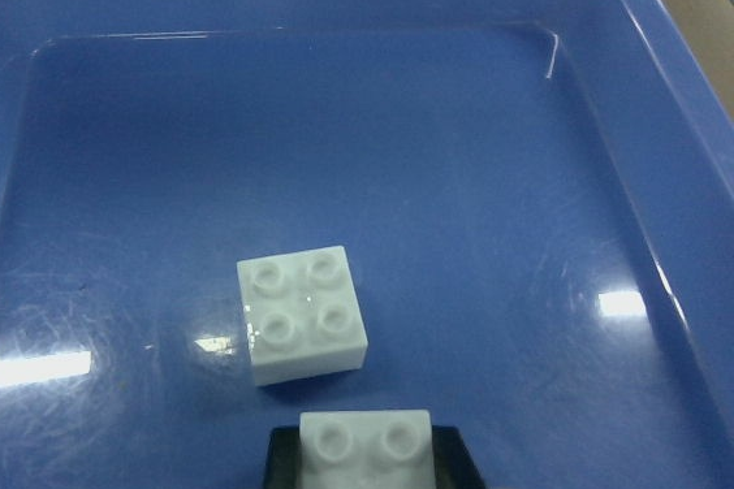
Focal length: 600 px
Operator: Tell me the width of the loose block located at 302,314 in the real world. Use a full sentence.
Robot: In reality, the loose block located at 302,314 is 3.1cm wide.
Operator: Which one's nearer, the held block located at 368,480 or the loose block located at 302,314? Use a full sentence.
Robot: In the depth comparison of the held block located at 368,480 and the loose block located at 302,314, the closer one is the held block.
